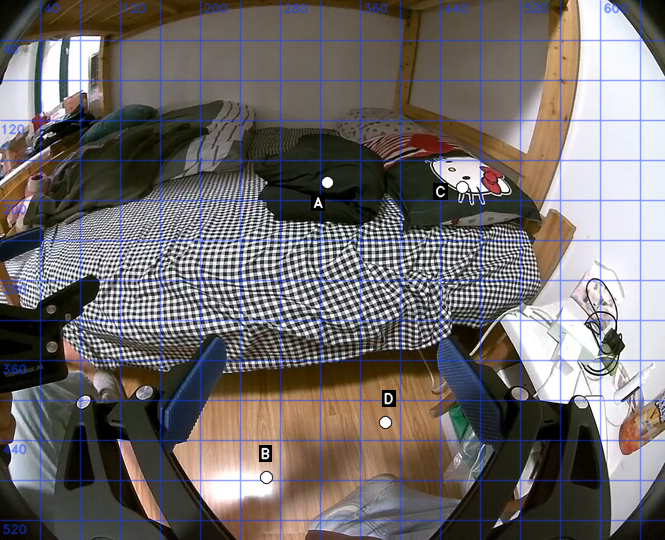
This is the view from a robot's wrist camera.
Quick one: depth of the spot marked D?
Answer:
0.749 m
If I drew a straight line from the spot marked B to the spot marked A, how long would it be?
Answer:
0.869 m
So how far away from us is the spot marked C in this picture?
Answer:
0.614 m
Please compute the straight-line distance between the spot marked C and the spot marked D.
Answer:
0.778 m
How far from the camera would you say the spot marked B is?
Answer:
0.578 m
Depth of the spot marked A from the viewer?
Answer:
0.583 m
